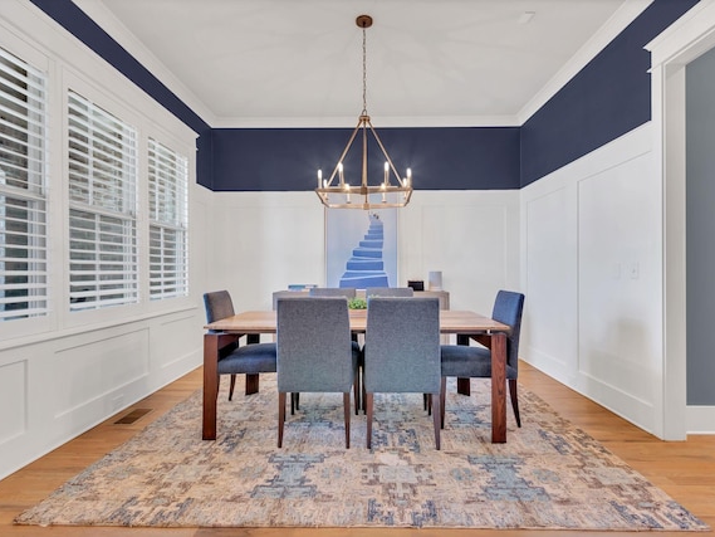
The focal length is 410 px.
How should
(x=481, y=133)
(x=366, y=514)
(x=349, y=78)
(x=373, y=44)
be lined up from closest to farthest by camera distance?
1. (x=366, y=514)
2. (x=373, y=44)
3. (x=349, y=78)
4. (x=481, y=133)

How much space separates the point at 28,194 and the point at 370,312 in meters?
2.03

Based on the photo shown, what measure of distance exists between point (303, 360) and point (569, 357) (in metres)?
2.60

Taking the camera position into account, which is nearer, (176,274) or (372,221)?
(176,274)

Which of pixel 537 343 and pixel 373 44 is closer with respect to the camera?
pixel 373 44

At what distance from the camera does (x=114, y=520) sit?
1.80 m

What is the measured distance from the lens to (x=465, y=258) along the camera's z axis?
5.10m

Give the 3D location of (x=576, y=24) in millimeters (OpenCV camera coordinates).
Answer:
(1638, -1825, 3074)

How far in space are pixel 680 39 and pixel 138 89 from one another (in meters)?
3.82

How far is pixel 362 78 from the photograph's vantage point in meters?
3.95

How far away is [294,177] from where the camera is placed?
513 centimetres

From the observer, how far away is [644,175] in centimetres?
270

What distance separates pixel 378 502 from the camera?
6.26 ft

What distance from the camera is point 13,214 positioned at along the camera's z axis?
2.28 m

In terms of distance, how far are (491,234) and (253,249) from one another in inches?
116

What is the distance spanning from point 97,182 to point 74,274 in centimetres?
73

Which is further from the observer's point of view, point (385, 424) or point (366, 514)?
point (385, 424)

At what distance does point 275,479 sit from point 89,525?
0.80m

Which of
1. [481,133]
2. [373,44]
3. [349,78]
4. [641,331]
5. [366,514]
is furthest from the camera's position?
[481,133]

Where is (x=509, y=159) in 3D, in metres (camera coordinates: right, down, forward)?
(1.88, -1.35, 5.08)

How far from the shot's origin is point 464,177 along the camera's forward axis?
510 centimetres

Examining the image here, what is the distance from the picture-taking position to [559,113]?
3.98 meters

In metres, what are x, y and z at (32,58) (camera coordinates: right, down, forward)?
(-1.81, -1.17, 2.34)
